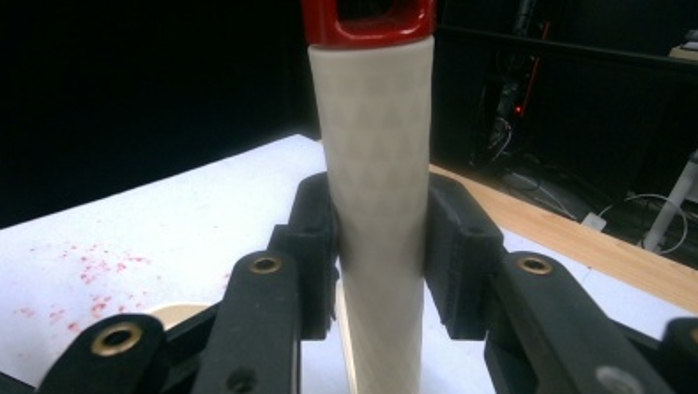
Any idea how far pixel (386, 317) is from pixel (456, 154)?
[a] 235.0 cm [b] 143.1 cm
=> b
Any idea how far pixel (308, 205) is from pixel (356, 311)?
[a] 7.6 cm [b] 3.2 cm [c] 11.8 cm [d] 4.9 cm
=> b
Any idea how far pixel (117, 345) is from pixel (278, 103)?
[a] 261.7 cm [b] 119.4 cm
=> b
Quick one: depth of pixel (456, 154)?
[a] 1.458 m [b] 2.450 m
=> a
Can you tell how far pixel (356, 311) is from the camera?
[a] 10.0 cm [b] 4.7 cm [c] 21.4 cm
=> a
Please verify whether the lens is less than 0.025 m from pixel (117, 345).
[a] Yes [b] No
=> b
